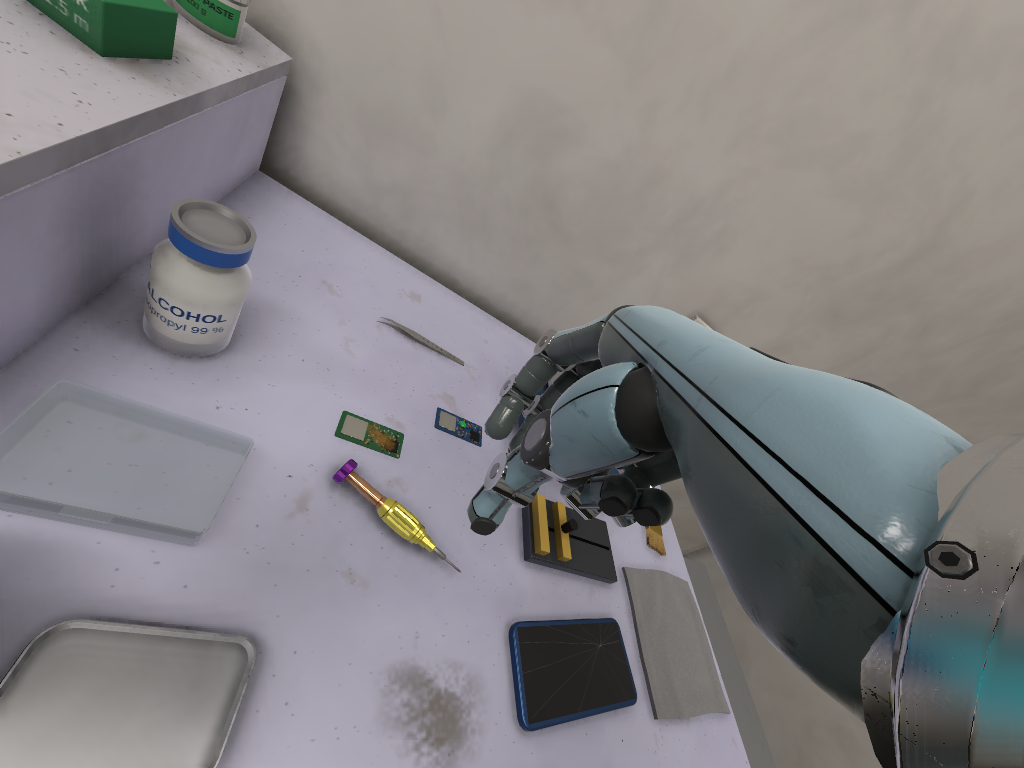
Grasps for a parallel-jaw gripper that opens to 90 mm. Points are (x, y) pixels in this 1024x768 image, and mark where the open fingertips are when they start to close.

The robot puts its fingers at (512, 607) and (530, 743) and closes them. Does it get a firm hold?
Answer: No

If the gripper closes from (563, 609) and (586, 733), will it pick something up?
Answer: Yes

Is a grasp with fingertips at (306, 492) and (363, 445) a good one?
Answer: No

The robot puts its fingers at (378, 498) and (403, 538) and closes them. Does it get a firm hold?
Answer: No

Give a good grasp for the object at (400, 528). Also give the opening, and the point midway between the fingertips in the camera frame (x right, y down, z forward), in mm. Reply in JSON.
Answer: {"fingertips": [[377, 537], [403, 500]], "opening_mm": 38, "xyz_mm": [-98, 108, 309]}

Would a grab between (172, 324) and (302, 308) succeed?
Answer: No

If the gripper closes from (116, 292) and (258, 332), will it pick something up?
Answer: No

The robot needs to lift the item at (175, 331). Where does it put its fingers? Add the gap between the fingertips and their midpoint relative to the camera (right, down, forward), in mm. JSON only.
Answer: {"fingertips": [[137, 241], [265, 281]], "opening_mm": 66, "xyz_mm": [-200, -80, 251]}

